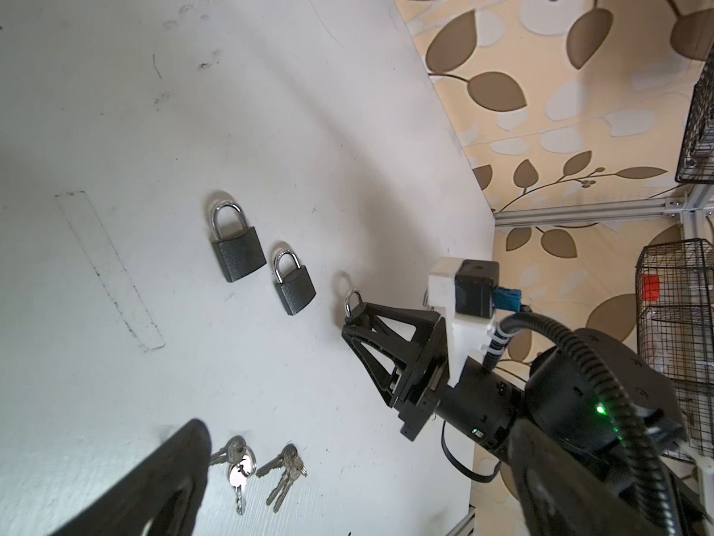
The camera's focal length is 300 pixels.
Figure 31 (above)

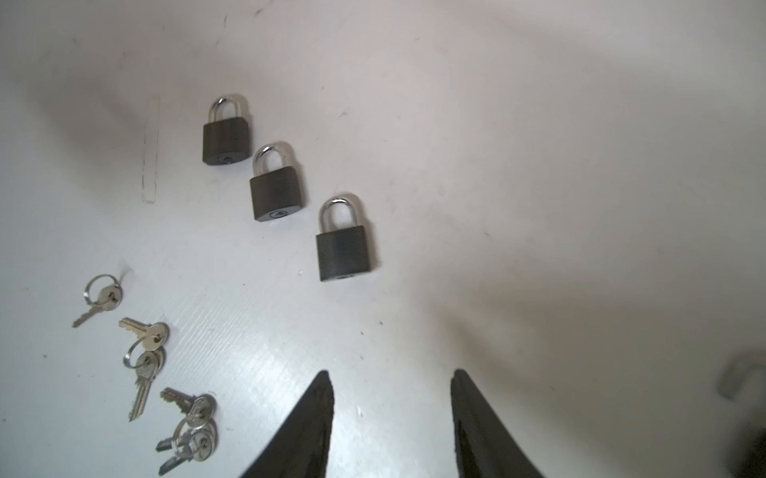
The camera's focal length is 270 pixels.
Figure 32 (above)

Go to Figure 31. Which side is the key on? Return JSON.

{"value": "left"}

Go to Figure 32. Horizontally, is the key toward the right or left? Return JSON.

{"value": "left"}

